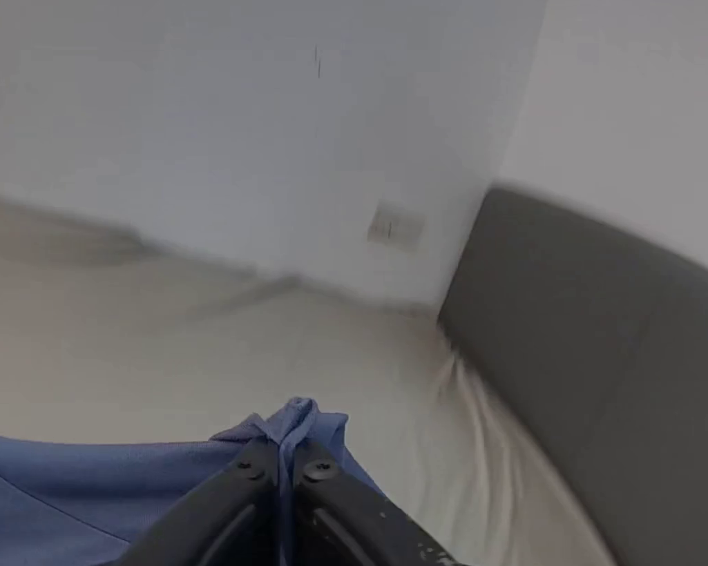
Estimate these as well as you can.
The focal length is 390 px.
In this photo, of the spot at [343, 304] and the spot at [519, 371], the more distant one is the spot at [343, 304].
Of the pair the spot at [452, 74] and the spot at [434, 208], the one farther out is the spot at [434, 208].
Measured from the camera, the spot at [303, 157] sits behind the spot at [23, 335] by sixty-three centimetres.
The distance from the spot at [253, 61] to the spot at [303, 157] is thirty-two centimetres.
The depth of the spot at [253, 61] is ninety-seven centimetres.
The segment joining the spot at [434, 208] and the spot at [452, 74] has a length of forty-four centimetres.
